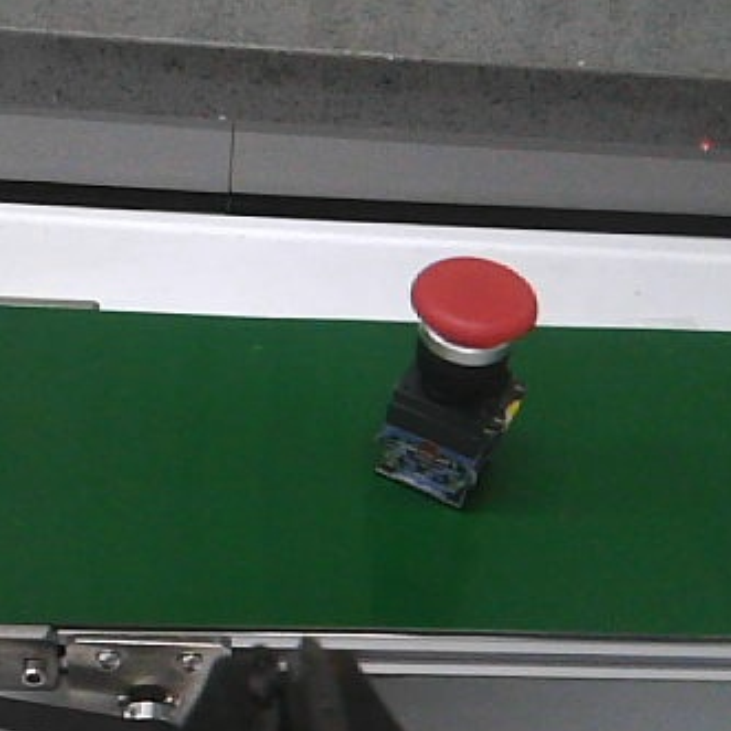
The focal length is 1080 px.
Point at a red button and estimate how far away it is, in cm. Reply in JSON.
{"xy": [473, 303], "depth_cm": 31.6}
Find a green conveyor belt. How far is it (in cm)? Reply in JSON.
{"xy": [56, 469], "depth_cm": 36.2}
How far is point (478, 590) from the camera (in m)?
0.340
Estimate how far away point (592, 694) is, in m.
0.402
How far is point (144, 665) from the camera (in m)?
0.328
